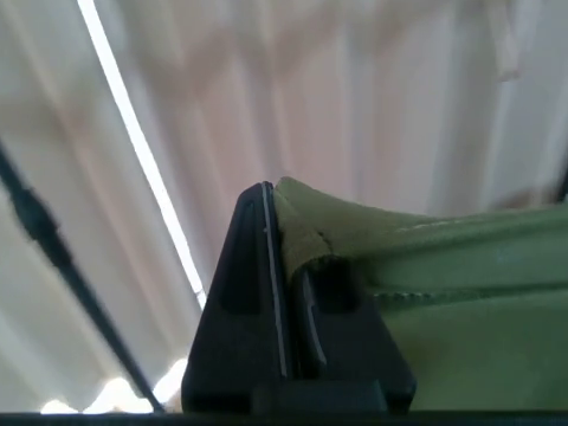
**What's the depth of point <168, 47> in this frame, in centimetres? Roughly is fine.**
61

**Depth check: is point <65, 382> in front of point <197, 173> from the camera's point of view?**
no

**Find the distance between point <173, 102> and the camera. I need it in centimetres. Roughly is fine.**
66

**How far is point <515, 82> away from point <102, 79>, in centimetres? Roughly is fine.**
84

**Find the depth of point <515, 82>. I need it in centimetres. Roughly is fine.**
88

